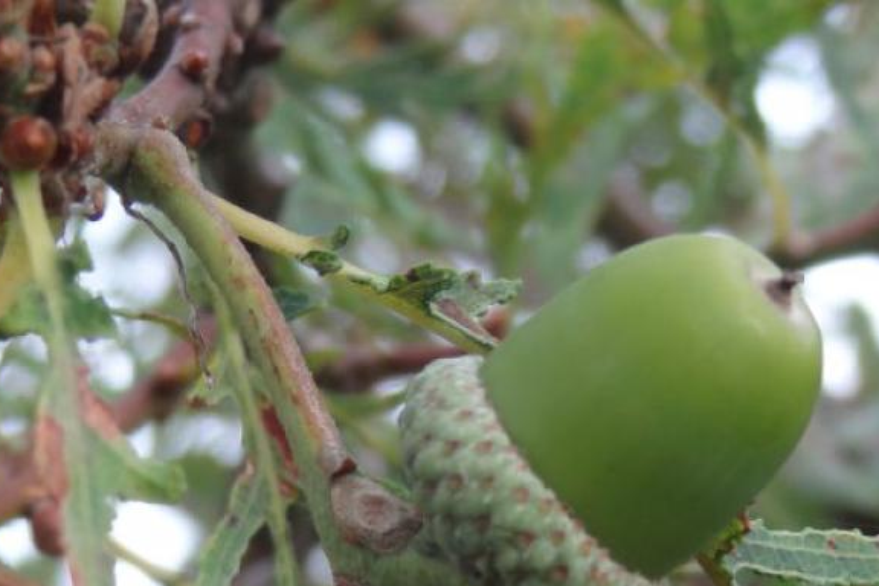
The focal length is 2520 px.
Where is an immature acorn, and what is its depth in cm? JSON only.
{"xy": [615, 431], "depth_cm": 13.1}
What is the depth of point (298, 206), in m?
0.22
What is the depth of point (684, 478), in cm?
13.1
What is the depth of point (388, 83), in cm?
25.1
